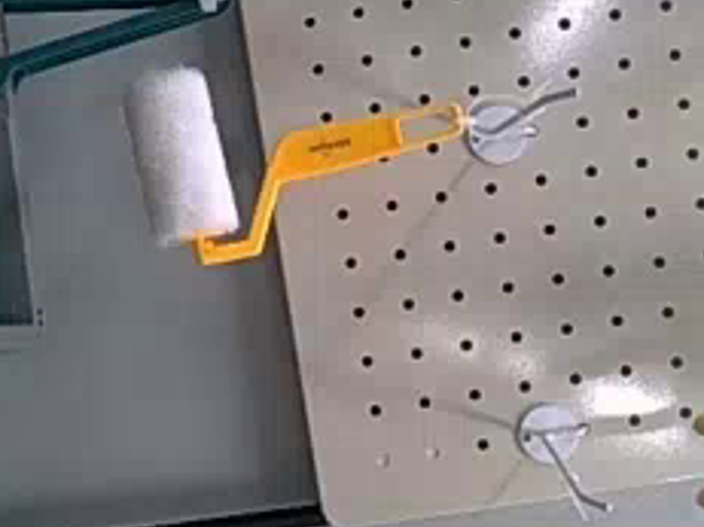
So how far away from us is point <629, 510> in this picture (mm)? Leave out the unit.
412
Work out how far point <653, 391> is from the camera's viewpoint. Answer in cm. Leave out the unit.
38.7
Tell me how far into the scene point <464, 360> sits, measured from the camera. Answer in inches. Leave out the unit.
15.2
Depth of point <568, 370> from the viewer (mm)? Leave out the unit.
387
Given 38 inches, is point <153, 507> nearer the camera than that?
Yes
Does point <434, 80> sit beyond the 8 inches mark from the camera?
Yes
